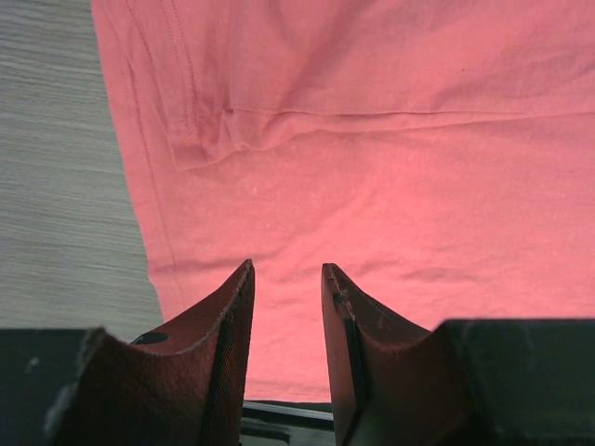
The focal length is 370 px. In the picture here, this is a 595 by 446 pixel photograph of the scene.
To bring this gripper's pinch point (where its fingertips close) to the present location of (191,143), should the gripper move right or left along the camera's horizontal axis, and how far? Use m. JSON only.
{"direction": "left", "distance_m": 0.065}

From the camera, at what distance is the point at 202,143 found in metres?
0.237

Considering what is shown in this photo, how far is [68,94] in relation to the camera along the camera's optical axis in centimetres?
23.8

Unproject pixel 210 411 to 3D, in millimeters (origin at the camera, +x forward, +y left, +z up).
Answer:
(65, 16, -34)

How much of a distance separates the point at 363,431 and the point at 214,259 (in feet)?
0.727

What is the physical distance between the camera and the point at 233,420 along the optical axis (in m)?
0.091

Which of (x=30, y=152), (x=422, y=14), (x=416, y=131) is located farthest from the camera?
(x=30, y=152)

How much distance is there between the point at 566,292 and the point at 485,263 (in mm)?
67

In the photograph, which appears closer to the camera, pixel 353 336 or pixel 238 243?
pixel 353 336

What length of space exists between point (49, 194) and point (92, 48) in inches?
4.47

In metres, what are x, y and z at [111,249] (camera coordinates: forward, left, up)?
(0.286, 0.148, -0.019)

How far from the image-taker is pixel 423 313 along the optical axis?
288 mm

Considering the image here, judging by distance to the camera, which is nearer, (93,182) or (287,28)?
(287,28)

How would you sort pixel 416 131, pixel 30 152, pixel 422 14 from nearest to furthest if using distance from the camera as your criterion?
1. pixel 422 14
2. pixel 416 131
3. pixel 30 152

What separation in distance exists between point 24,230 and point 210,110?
186 mm

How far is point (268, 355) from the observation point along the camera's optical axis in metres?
0.319

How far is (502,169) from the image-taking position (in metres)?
0.236

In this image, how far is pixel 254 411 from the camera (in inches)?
14.29

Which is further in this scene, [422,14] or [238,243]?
[238,243]

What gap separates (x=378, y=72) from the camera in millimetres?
205

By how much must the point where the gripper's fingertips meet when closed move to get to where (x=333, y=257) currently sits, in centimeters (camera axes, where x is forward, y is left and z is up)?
(12.4, -2.9, -0.6)

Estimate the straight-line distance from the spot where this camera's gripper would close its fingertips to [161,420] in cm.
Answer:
10.0

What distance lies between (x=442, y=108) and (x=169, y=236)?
0.682 feet

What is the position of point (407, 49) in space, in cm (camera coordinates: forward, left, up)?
(19.9, -6.0, 9.6)

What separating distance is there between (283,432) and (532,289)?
0.269 m

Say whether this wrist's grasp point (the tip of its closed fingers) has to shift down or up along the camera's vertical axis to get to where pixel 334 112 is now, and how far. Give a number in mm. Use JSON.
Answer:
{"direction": "up", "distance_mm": 84}

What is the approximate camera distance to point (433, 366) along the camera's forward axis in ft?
0.134
